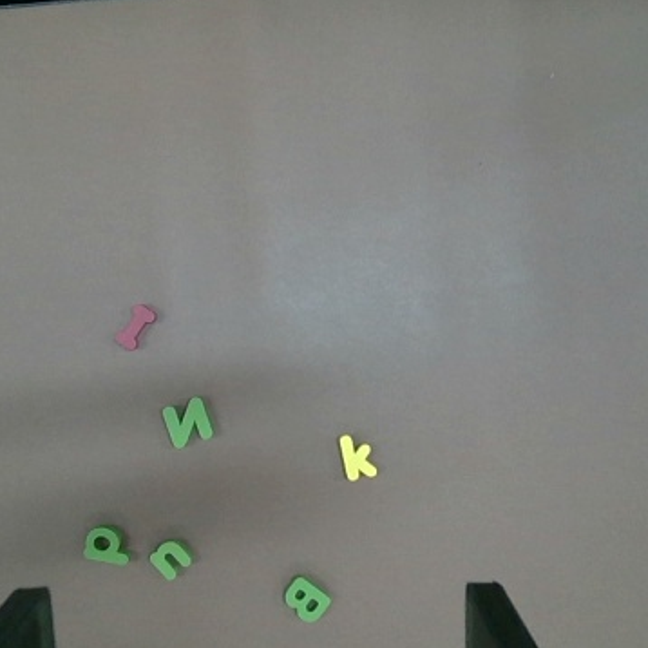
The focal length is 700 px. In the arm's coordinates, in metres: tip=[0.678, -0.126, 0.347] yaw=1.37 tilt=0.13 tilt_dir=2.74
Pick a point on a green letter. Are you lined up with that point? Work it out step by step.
Green letter: pixel (198, 419)
Where the gripper would land: (277, 425)
Offset right in the image ~ -0.056 m
Offset up in the image ~ 0.006 m
Image right, in the arm's axes = (cos(yaw), sin(yaw)) = (cos(1.37), sin(1.37)) = (0.199, 0.980)
Image up, in the arm's axes = (-sin(yaw), cos(yaw)) = (-0.980, 0.199)
Move = offset right * image right + offset up * image up = -0.056 * (0.199, 0.980) + 0.006 * (-0.980, 0.199) = (-0.017, -0.054) m
Target = tip + move = (0.678, -0.126) + (-0.017, -0.054) = (0.661, -0.180) m
Distance to move = sqrt((-0.017)**2 + (-0.054)**2) = 0.057 m
Lined up (within 0.02 m)? 0.057 >= 0.02, so no
